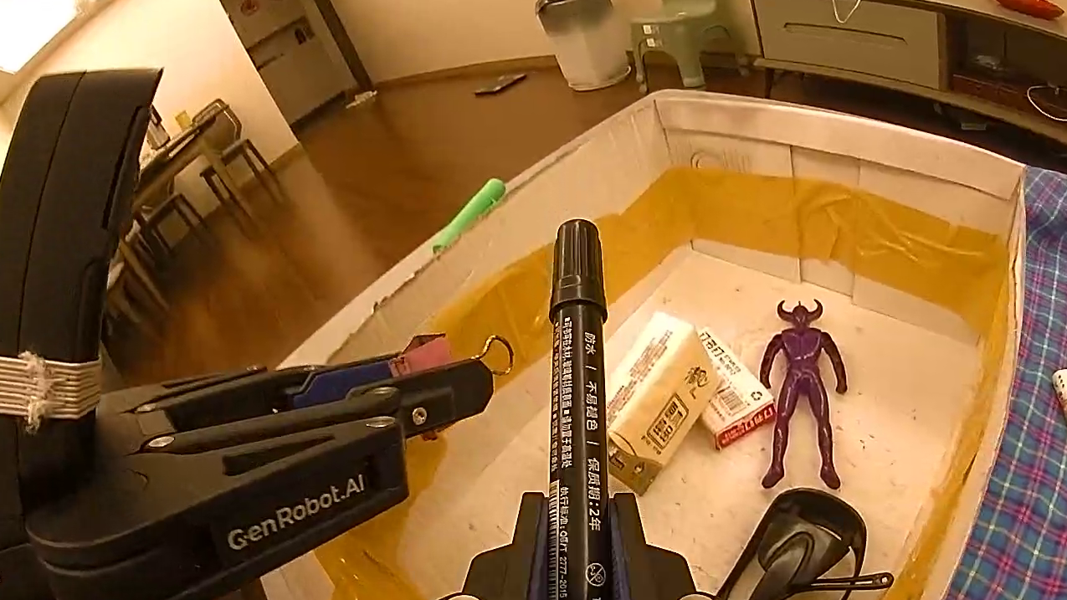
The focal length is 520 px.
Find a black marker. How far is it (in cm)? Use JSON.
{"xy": [574, 444], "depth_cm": 11.7}
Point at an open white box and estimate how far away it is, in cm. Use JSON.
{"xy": [844, 160], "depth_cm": 22.4}
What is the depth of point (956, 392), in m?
0.220
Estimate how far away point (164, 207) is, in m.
2.758
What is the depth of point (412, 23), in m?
3.068
